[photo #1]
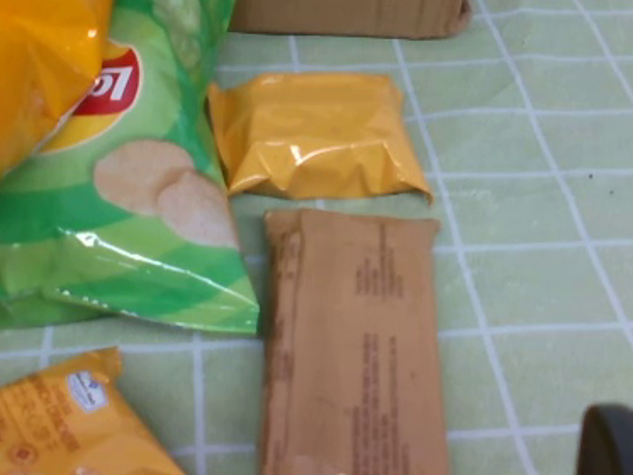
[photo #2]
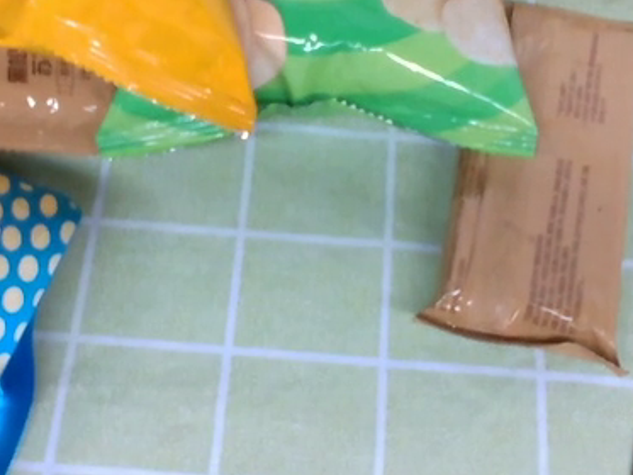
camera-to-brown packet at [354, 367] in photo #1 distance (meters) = 0.314
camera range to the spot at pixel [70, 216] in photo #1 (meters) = 0.312
